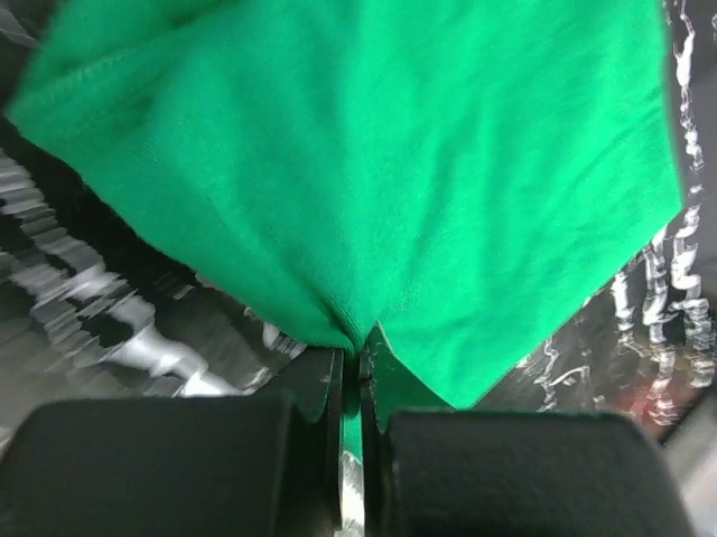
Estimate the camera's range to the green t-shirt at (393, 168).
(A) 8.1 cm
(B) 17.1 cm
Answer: B
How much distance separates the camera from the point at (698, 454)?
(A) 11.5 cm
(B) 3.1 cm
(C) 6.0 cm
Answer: B
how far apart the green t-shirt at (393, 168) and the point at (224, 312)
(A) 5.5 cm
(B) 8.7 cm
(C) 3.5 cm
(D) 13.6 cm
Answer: B
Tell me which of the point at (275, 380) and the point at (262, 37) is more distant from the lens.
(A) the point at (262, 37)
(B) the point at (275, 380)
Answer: A
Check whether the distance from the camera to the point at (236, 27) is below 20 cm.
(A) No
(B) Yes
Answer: B
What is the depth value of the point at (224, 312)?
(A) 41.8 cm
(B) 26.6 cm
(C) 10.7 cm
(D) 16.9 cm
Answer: D
